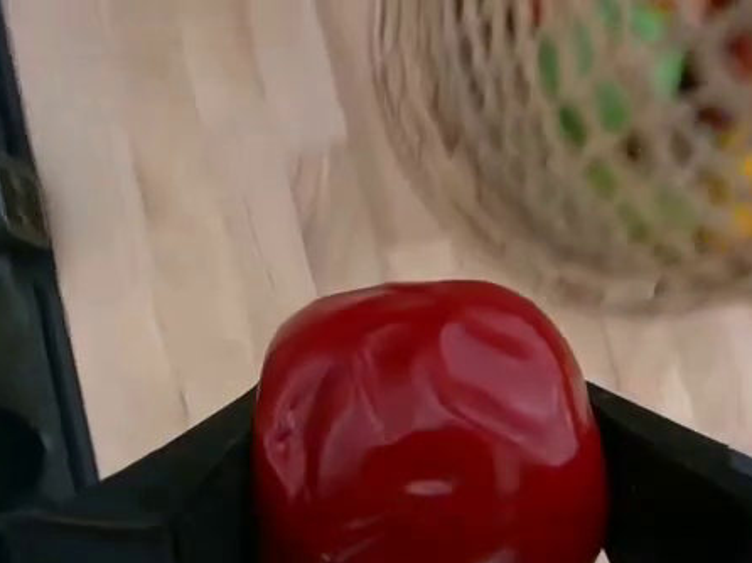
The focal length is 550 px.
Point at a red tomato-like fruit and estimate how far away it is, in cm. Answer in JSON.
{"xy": [430, 466], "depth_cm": 7.3}
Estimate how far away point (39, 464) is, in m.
0.324
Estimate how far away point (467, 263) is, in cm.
37.1
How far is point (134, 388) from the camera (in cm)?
33.6
